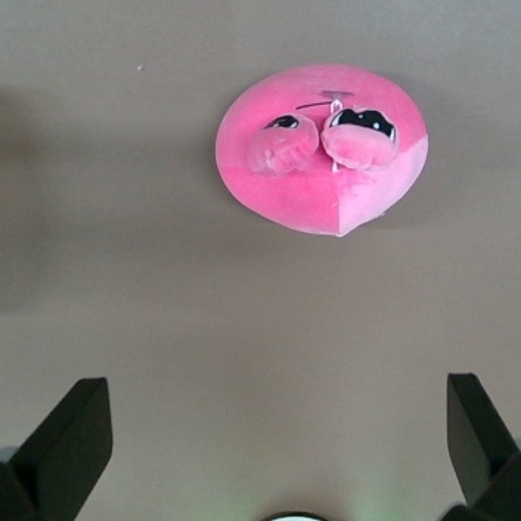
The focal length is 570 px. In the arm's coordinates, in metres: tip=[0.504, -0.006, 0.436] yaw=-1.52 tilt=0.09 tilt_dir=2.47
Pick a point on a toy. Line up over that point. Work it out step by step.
Toy: pixel (322, 149)
Going straight down, the gripper lands at: (323, 185)
Error right in the image ~ -0.001 m
Error up in the image ~ 0.029 m
Image right, in the arm's axes = (cos(yaw), sin(yaw)) = (cos(-1.52), sin(-1.52)) = (0.051, -0.999)
Image up, in the arm's axes = (-sin(yaw), cos(yaw)) = (0.999, 0.051)
Move = error right * image right + error up * image up = -0.001 * (0.051, -0.999) + 0.029 * (0.999, 0.051) = (0.029, 0.002) m
New position = tip + move = (0.504, -0.006) + (0.029, 0.002) = (0.533, -0.004) m
Length of the move = sqrt(0.029**2 + 0.002**2) = 0.029 m
Lined up to begin with (within 0.02 m)? 0.029 >= 0.02, so no
